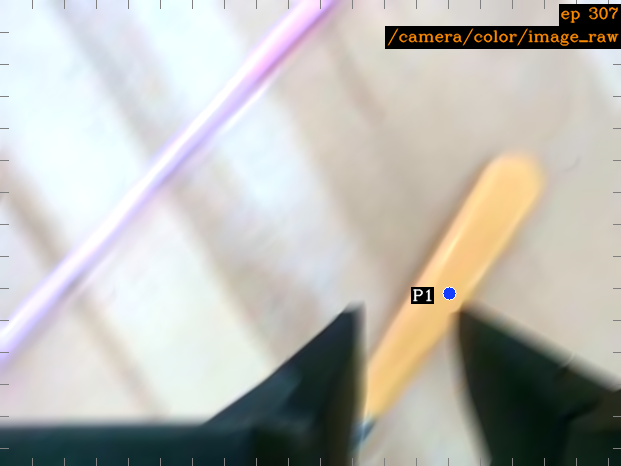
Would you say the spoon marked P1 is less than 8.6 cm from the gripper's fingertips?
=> yes
